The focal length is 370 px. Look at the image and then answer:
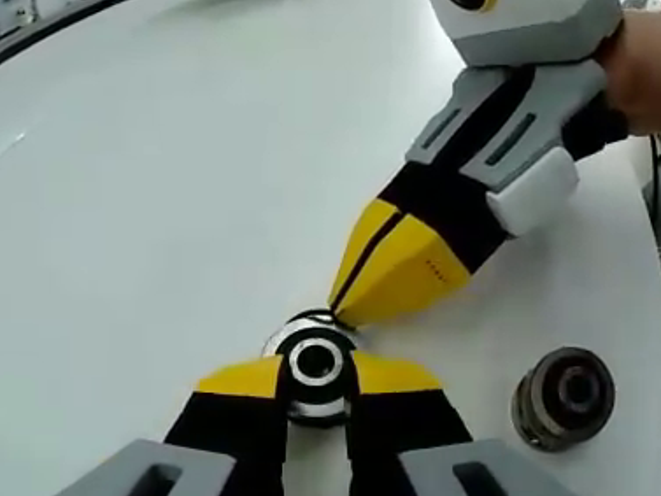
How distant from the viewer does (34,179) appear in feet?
0.779

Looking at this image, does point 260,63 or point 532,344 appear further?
point 260,63

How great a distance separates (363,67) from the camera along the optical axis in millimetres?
337

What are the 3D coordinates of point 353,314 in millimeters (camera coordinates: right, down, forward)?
(8, 24, 132)

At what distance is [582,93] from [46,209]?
31.7 cm

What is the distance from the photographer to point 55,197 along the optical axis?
0.727 ft

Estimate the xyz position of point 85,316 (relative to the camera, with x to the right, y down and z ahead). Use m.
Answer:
(-0.126, 0.040, 0.160)

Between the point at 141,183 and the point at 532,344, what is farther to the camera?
the point at 141,183

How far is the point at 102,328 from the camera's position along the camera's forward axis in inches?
6.16

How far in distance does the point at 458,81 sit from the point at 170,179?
0.615 feet

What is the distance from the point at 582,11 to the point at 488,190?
0.240 feet

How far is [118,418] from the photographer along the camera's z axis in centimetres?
12.9

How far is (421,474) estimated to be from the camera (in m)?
0.060

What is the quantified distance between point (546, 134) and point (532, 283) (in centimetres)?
9.3

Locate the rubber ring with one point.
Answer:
(314, 326)

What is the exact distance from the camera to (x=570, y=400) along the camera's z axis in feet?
0.363

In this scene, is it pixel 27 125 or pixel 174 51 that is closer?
pixel 27 125

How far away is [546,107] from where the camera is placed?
0.106m
